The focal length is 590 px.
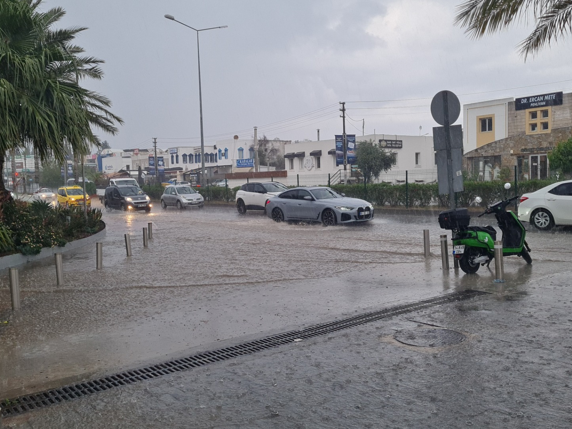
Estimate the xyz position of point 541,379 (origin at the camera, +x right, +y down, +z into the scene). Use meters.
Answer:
(2.15, 1.39, 4.96)

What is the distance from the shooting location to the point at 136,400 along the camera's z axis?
4.78 meters

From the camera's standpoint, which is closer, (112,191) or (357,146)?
(112,191)

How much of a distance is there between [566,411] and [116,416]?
335cm

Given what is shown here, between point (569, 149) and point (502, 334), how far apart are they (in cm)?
3034

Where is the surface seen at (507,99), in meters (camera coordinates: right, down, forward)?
(19.52, -10.10, 51.93)

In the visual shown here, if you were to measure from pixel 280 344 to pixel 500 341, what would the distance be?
227 cm

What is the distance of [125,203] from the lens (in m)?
34.6

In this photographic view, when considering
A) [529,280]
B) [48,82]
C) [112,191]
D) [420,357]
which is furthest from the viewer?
[112,191]

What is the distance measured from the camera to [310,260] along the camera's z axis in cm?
1231

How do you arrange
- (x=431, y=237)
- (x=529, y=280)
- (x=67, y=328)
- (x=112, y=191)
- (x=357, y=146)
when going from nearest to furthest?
(x=67, y=328) < (x=529, y=280) < (x=431, y=237) < (x=112, y=191) < (x=357, y=146)

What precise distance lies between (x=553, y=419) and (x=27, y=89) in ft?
38.9

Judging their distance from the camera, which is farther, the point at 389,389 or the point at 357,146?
the point at 357,146

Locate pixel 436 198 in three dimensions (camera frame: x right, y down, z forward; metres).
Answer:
(6.78, -0.74, 26.48)

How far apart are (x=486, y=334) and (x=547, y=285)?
2991 mm

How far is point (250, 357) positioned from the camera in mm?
5828

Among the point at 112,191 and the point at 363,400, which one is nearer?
the point at 363,400

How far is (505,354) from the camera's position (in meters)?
5.61

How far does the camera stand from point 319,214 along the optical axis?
68.2 ft

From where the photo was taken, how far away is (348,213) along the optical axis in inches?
790

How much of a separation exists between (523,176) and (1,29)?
2201 centimetres

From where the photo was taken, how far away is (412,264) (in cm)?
1143

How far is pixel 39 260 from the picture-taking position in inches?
526
